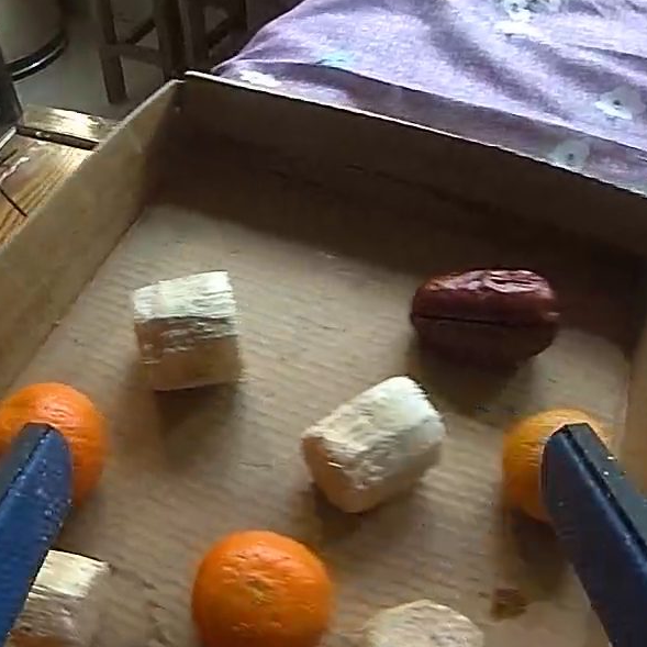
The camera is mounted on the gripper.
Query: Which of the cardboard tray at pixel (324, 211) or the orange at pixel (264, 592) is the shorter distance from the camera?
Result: The orange.
